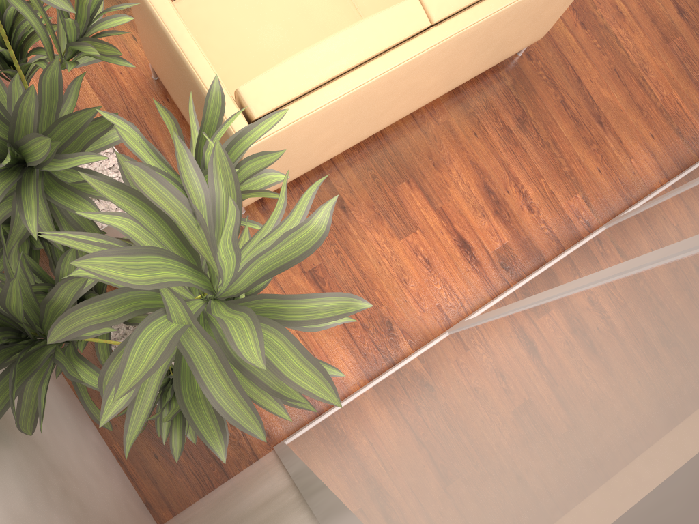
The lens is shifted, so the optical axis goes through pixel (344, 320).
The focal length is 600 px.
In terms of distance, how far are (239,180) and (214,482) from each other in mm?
1597

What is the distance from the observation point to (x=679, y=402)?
2.10ft

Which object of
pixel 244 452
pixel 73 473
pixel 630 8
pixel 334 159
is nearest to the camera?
pixel 73 473

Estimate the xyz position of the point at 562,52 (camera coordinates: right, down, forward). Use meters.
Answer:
(1.20, -1.48, 3.32)

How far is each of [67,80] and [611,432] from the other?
2.99m

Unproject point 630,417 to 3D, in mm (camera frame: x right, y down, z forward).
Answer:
(323, 109, 682)

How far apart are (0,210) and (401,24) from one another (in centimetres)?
154

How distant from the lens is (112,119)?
54.8 inches

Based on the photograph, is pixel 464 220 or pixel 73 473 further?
pixel 464 220

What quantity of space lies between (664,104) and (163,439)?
3.28 meters

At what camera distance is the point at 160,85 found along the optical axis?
9.61 feet

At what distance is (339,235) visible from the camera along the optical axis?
9.75 feet

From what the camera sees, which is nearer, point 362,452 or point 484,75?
point 362,452

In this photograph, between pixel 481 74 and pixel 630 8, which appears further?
pixel 630 8

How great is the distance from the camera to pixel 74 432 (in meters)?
2.33

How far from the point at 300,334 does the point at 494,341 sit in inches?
50.0

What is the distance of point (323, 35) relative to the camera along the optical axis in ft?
8.71

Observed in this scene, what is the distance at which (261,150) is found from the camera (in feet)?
7.25

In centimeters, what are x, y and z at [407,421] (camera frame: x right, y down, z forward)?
(15, 24, 145)

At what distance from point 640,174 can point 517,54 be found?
94 cm

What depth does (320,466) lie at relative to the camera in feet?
5.23

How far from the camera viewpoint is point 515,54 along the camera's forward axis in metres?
3.27

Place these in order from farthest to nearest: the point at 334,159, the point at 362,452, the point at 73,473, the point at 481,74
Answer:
the point at 481,74 > the point at 334,159 > the point at 73,473 > the point at 362,452
